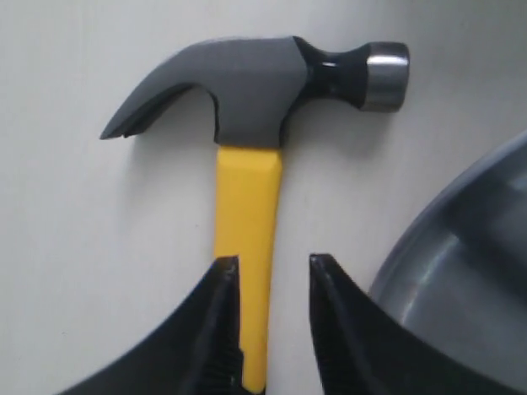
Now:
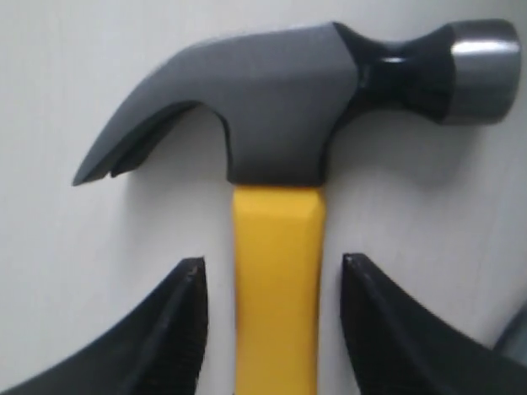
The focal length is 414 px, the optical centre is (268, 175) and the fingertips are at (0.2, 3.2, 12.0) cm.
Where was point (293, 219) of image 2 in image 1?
[259, 171]
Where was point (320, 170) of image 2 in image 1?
[280, 138]
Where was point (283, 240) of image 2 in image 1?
[250, 185]
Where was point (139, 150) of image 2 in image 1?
[147, 119]
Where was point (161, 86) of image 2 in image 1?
[173, 70]
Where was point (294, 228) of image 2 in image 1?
[259, 178]
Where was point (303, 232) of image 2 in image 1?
[265, 181]
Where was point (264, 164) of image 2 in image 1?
[241, 131]
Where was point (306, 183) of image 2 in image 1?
[270, 146]
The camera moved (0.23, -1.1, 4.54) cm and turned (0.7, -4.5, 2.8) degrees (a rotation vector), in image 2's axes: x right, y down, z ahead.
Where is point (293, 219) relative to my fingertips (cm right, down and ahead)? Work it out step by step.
Match in image 1: (259, 171)
Lens distortion: small
With the camera's turn undone = (259, 171) rotated by (-0.7, 4.5, -2.8) degrees = (291, 176)
Disparity in y = 176 - 219 = -43 px
Pixels from centre = 176 - 175 = 1 px
Depth = (focal length · move down - pixels from centre · move ahead) / disparity = (414 · (-1.1) - 1 · 4.54) / (-43) = (-455.4 - 4.54) / (-43) = -459.94 / (-43) = 10.7 cm
Right of the camera = (x - centre x) · depth / focal length = (293 - 268) · 10.7 / 414 = 0.6 cm
Down from the camera = (y - centre y) · depth / focal length = (219 - 175) · 10.7 / 414 = 1.1 cm
Offset = (right, down, depth) - fingertips = (0.6, 1.1, 10.7) - (0.2, 3.2, 12.0) = (0.4, -2.1, -1.3) cm
Between the fingers? no
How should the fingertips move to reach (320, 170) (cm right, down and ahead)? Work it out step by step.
Match in image 1: (280, 138)
Lens distortion: small
With the camera's turn undone = (280, 138) rotated by (-0.7, 4.5, -2.8) degrees = (311, 142)
Disparity in y = 142 - 170 = -28 px
Pixels from centre = 142 - 175 = -33 px
Depth = (focal length · move down - pixels from centre · move ahead) / disparity = (414 · (-1.1) - (-33) · 4.54) / (-28) = (-455.4 - (-149.82)) / (-28) = -305.58 / (-28) = 10.9 cm
Right of the camera = (x - centre x) · depth / focal length = (320 - 268) · 10.9 / 414 = 1.4 cm
Down from the camera = (y - centre y) · depth / focal length = (170 - 175) · 10.9 / 414 = -0.1 cm
Offset = (right, down, depth) - fingertips = (1.4, -0.1, 10.9) - (0.2, 3.2, 12.0) = (1.2, -3.3, -1.1) cm
Between the fingers? no
